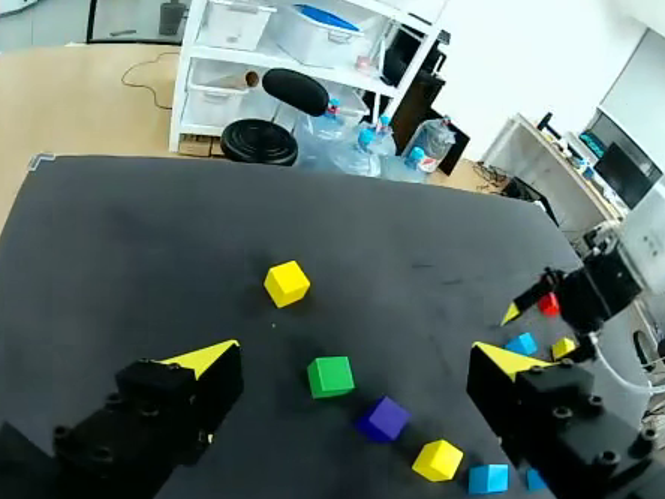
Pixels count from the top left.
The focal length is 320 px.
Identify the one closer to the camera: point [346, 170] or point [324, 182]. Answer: point [324, 182]
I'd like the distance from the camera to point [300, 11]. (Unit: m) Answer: 1.24 m
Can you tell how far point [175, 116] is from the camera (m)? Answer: 1.30 m
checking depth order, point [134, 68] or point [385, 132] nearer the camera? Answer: point [385, 132]
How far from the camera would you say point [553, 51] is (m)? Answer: 1.70 m
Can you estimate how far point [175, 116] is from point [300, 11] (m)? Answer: 0.81 m
